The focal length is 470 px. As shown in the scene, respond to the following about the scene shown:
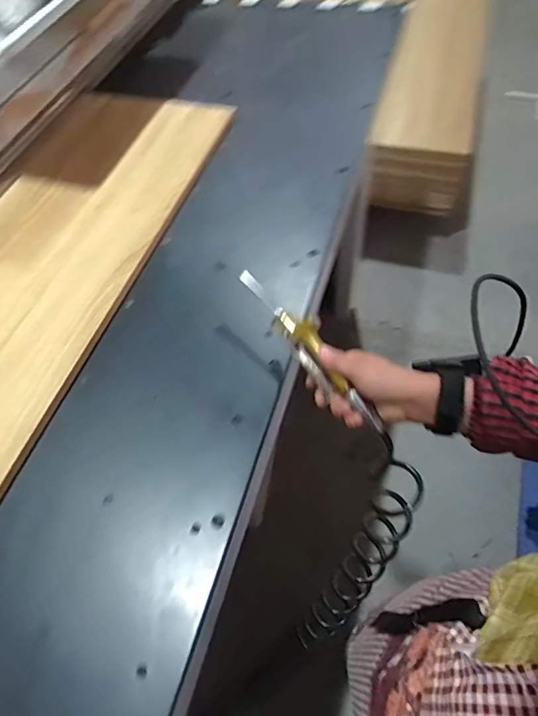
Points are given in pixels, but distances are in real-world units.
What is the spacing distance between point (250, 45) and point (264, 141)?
40.3 cm

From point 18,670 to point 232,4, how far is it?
135.6 cm

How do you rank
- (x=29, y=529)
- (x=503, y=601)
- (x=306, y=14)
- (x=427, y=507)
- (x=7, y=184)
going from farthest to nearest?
(x=427, y=507)
(x=306, y=14)
(x=7, y=184)
(x=29, y=529)
(x=503, y=601)

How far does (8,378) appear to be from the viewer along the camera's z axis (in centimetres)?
59.0

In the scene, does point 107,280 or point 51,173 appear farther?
point 51,173

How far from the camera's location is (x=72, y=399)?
0.579m

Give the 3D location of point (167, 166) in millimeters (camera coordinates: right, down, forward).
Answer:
(-171, -324, 789)

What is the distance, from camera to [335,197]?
2.401ft

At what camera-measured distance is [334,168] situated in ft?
2.494

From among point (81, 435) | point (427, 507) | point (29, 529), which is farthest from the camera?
point (427, 507)

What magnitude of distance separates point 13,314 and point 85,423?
19.6 centimetres

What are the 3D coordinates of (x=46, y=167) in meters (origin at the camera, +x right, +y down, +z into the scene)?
(-0.382, -0.328, 0.802)

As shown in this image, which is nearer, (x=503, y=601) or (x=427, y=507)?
(x=503, y=601)

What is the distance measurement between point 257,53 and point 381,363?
2.954 feet

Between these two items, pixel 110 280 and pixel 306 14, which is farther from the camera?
pixel 306 14

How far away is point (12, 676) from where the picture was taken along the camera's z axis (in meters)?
0.452

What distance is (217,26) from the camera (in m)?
1.073

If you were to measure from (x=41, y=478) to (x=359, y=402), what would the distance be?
14.42 inches

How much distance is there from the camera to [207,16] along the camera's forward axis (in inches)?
42.83

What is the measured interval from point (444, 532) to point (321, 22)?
1.356 metres

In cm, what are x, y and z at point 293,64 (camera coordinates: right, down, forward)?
(5.3, -64.7, 102.7)

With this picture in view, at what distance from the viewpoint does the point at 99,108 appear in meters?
0.911

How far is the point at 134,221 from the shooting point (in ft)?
2.311
